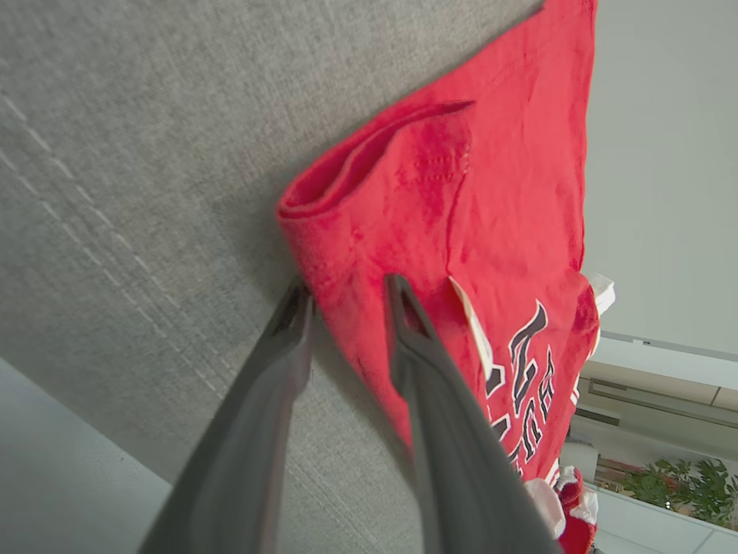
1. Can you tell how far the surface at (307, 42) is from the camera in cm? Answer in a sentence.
The surface at (307, 42) has a depth from the camera of 8.6 cm.
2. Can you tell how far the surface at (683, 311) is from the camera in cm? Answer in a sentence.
The surface at (683, 311) has a depth from the camera of 80.7 cm.
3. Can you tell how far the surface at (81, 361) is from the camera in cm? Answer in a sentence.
The surface at (81, 361) has a depth from the camera of 8.1 cm.
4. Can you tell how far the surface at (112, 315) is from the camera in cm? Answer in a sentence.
The surface at (112, 315) has a depth from the camera of 8.1 cm.
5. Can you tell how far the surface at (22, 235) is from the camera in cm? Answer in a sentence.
The surface at (22, 235) has a depth from the camera of 6.5 cm.
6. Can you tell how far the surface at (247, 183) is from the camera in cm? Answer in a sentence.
The surface at (247, 183) has a depth from the camera of 8.8 cm.
